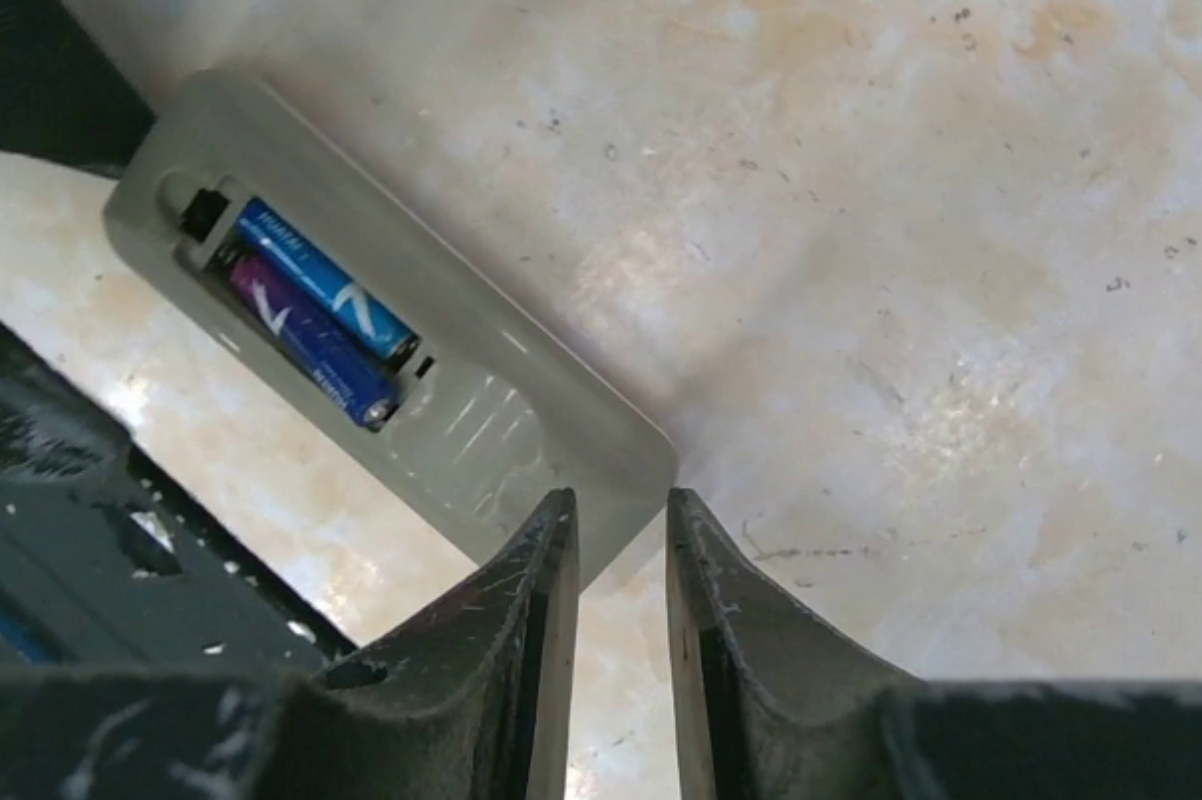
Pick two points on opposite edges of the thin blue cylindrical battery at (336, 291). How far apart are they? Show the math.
Physical span: about 4.5 cm
Edges: (242, 208), (409, 356)
Apparent span = sqrt((409 - 242)^2 + (356 - 208)^2) = 223 px
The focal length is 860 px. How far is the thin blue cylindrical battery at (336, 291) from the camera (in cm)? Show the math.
Distance = focal length * physical span / apparent span = 860 * 4.5 / 223 = 17.4 cm
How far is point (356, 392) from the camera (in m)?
0.174
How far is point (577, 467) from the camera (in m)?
0.175
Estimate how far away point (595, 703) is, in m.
0.208
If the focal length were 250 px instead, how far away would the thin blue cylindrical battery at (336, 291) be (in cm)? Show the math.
Distance = focal length * physical span / apparent span = 250 * 4.5 / 223 = 5.0 cm
